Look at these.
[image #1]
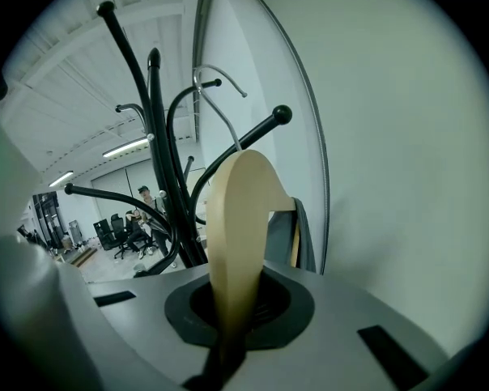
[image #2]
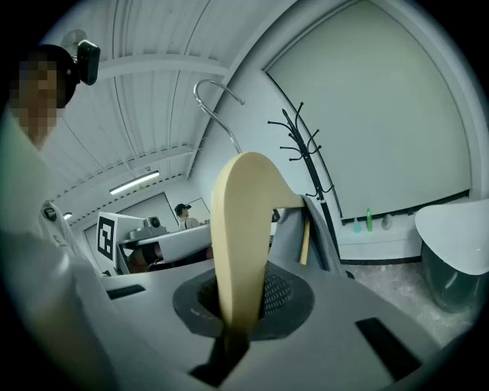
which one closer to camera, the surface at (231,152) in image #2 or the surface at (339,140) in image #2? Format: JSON {"answer": "surface at (339,140) in image #2"}
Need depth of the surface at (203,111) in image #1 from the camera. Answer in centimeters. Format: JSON {"answer_cm": 163.9}
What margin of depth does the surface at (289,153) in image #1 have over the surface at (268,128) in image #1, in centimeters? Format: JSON {"answer_cm": 23.1}
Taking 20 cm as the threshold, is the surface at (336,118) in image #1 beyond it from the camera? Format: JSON {"answer": true}
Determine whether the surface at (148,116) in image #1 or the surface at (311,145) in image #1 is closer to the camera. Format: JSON {"answer": "surface at (148,116) in image #1"}
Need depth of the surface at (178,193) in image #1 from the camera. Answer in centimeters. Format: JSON {"answer_cm": 19.0}
